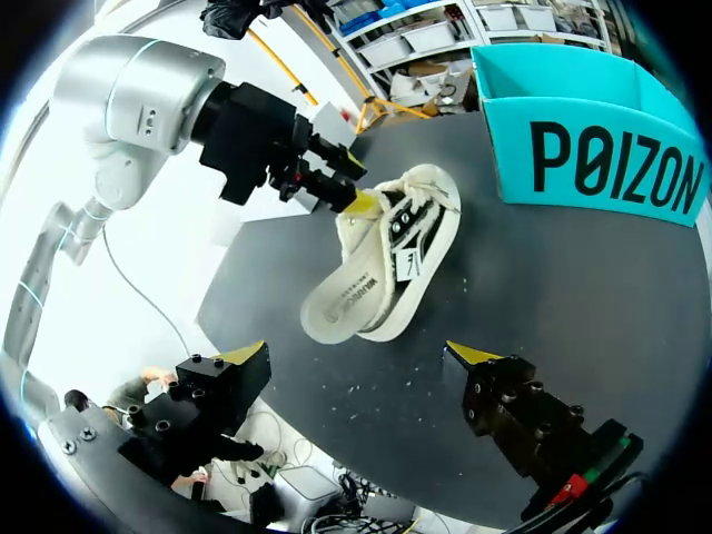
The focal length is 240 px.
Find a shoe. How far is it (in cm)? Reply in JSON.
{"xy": [396, 244], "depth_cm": 25.1}
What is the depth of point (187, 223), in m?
1.21
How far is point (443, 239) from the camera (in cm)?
27.4
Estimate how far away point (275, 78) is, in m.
1.42
